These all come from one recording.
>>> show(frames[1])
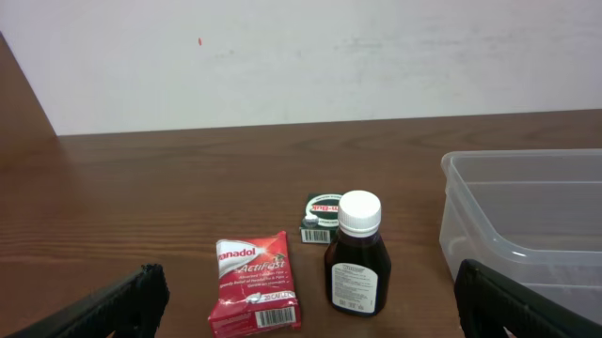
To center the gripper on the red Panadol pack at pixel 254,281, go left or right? left
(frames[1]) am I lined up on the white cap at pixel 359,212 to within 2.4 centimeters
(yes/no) no
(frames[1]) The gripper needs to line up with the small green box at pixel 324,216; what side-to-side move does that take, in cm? 2.2 right
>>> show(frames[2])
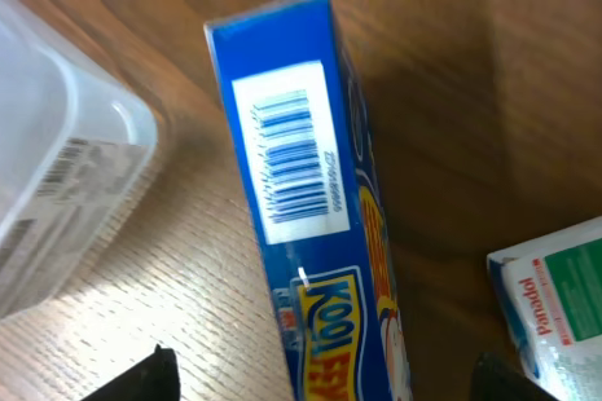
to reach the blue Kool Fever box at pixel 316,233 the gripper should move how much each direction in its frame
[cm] 0.1 left, 3.5 up and 0.6 forward
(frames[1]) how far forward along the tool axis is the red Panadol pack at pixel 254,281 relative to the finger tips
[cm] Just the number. 11.4
